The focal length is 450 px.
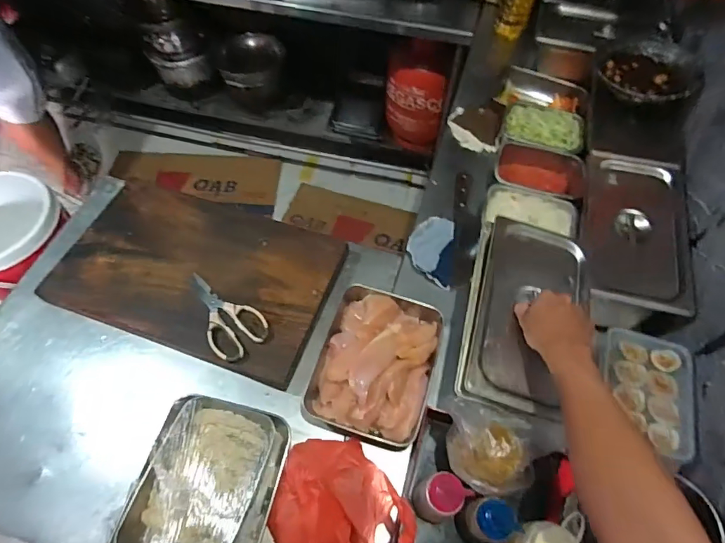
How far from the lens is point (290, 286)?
33.17 inches

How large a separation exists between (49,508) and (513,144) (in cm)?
109.6

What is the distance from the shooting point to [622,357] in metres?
0.698

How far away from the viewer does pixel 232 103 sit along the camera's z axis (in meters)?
2.132

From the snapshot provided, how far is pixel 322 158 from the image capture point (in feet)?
6.997

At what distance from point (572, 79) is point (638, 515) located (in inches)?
42.42

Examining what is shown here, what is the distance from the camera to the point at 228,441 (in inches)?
27.59

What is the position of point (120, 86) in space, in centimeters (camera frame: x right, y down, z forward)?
(-115.6, -88.4, 214.0)

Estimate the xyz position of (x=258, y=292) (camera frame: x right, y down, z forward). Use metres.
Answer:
(-0.195, 0.039, 0.835)

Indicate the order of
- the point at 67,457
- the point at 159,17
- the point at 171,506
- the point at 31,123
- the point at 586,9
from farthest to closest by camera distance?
the point at 159,17 → the point at 31,123 → the point at 586,9 → the point at 67,457 → the point at 171,506

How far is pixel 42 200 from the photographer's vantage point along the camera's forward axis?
1025mm

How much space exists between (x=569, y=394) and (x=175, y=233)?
749 mm

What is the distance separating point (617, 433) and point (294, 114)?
1981mm

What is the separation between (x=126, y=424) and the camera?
0.764 metres

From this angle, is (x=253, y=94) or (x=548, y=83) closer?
(x=548, y=83)

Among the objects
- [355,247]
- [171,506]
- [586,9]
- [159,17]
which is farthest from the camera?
[159,17]

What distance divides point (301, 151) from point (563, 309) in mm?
1776

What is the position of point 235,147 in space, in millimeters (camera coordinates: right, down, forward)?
(-632, -618, 2233)

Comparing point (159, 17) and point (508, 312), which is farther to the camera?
point (159, 17)

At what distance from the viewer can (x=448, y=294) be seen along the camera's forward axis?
885 millimetres

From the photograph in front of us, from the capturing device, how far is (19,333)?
82.4 cm

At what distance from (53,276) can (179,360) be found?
0.988ft
